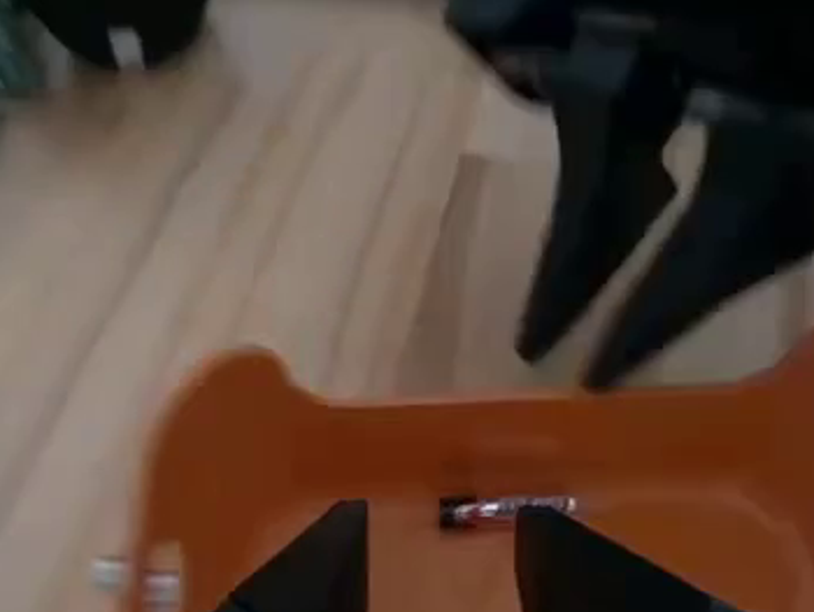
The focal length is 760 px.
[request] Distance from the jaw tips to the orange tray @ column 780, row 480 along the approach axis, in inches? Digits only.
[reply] 5.0
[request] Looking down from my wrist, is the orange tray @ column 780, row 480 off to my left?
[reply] no
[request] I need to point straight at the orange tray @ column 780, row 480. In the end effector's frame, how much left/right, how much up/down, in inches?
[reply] right: 4.9 / down: 2.1
